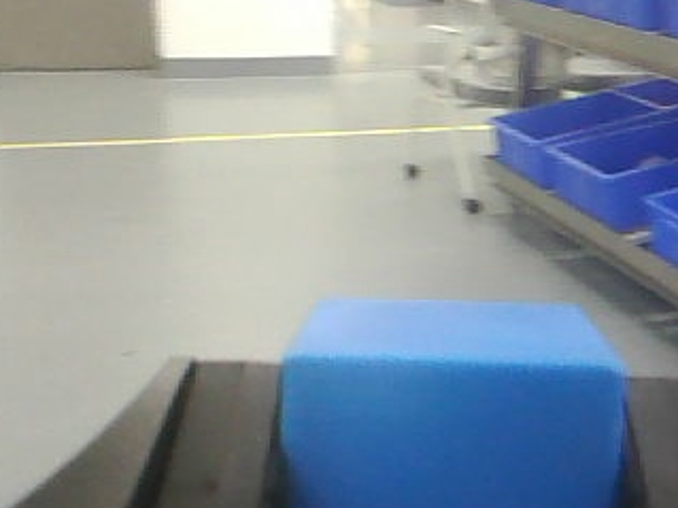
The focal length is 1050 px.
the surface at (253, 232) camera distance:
314 centimetres
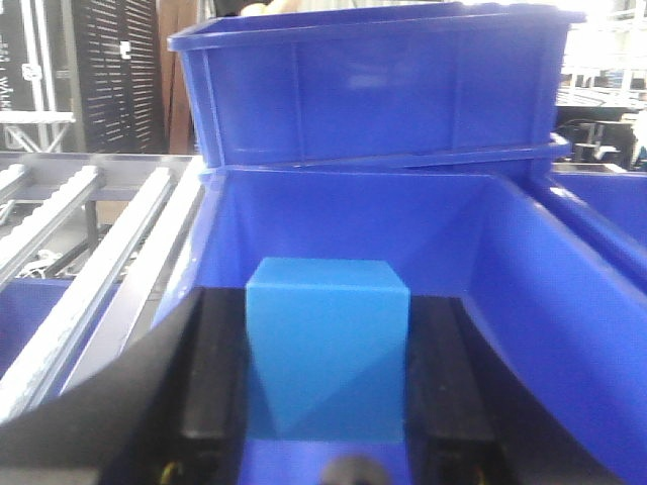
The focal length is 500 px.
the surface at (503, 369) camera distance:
9 centimetres
